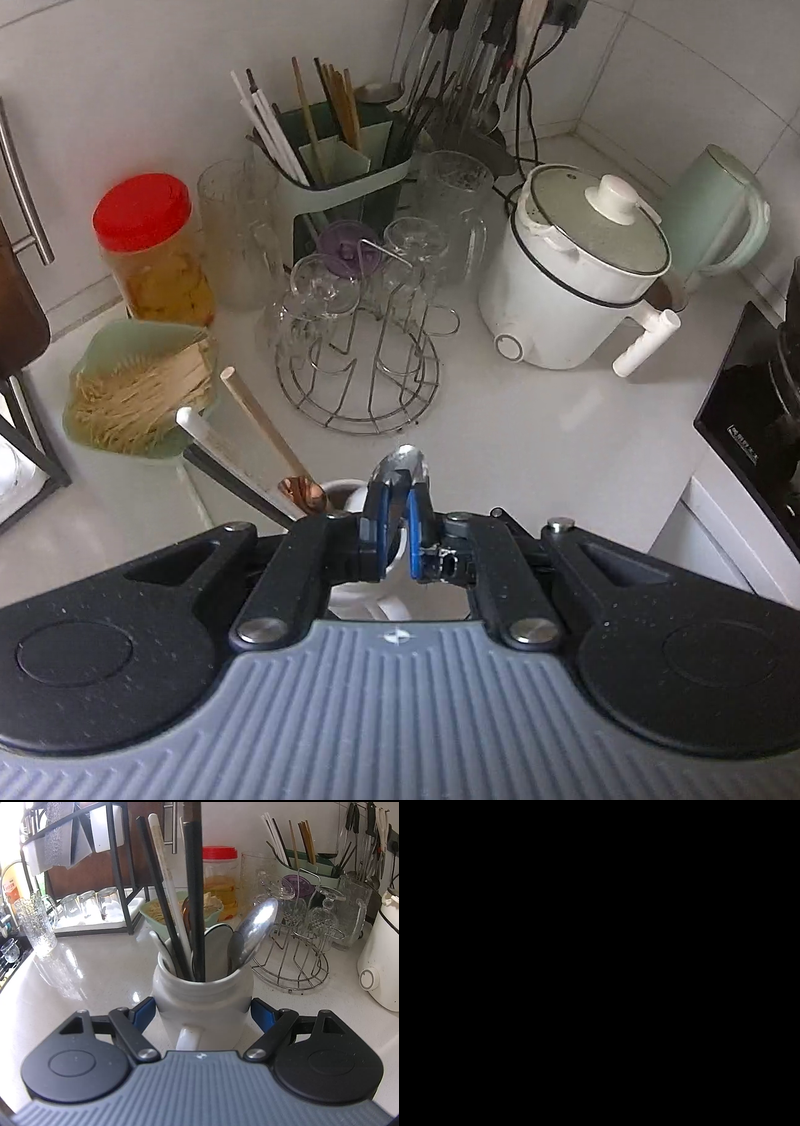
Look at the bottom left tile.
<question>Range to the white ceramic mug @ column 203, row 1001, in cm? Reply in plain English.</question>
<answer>About 10.5 cm.</answer>
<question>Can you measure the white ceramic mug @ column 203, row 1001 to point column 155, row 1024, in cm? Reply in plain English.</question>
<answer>Just about 14.5 cm.</answer>
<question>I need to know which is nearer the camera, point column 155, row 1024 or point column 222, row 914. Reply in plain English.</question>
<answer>I'd say point column 155, row 1024.</answer>
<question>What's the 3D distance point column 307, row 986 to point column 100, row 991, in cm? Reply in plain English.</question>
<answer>Around 33.8 cm.</answer>
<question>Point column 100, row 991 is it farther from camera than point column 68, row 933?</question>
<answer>No</answer>
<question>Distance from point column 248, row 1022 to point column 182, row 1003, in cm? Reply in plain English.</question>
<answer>I get 14.7 cm.</answer>
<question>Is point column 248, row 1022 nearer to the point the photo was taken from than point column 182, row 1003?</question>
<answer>No</answer>
